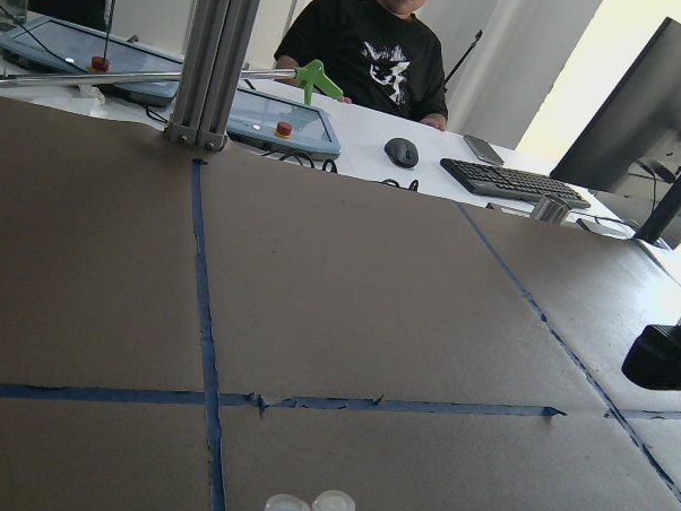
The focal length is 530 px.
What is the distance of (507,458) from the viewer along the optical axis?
411 mm

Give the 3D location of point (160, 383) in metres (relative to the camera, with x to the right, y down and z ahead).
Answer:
(-0.121, 0.086, 0.352)

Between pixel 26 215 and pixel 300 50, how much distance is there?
143.8cm

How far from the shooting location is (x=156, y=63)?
3.462ft

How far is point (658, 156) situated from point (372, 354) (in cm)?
91.8

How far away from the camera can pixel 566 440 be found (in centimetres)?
45.4

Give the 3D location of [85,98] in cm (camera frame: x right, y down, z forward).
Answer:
(-40.4, -24.8, 83.3)

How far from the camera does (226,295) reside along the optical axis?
0.45 metres

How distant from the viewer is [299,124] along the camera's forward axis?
3.503 feet

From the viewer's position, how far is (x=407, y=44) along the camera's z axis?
1.76m

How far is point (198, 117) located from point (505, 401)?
452mm

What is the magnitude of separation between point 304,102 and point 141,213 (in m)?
0.77

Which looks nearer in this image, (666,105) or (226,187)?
(226,187)

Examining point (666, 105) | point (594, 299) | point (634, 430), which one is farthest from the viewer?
point (666, 105)

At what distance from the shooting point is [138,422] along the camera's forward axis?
1.059ft

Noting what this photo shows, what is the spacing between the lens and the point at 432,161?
1286 millimetres

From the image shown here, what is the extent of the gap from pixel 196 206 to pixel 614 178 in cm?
88.4

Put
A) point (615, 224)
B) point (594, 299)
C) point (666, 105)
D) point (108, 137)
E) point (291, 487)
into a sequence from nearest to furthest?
point (291, 487)
point (108, 137)
point (594, 299)
point (666, 105)
point (615, 224)

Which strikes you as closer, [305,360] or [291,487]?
[291,487]

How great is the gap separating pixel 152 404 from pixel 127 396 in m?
0.02

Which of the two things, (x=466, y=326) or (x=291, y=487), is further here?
(x=466, y=326)

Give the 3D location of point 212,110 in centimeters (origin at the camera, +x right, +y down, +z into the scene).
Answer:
(-15.0, -16.9, 61.4)

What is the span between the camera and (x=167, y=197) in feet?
1.77
